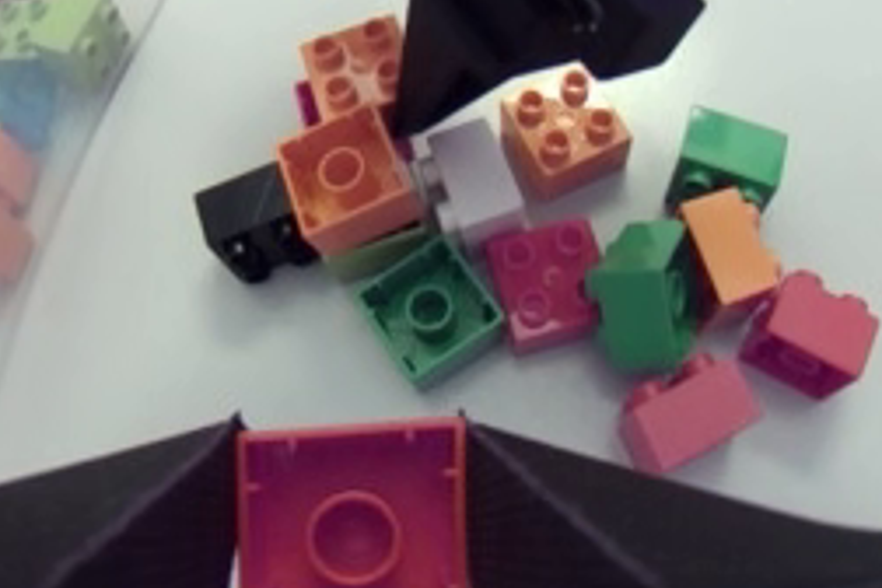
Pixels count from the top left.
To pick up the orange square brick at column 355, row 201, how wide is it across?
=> Maybe 0.032 metres.
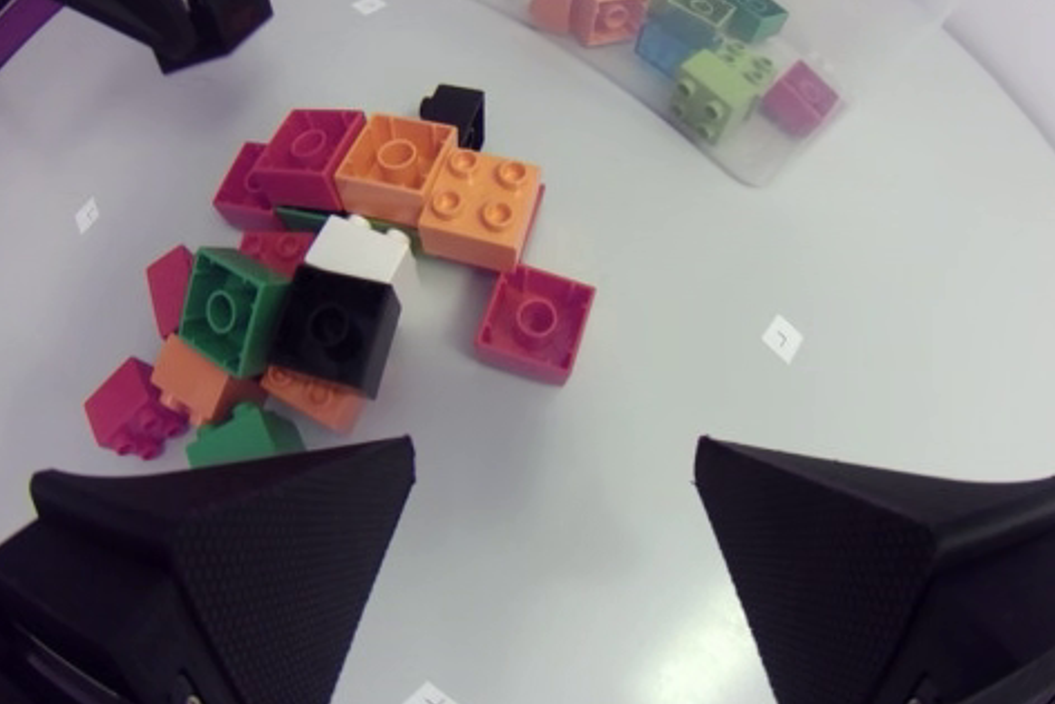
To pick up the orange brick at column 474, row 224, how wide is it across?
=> Maybe 0.031 metres.
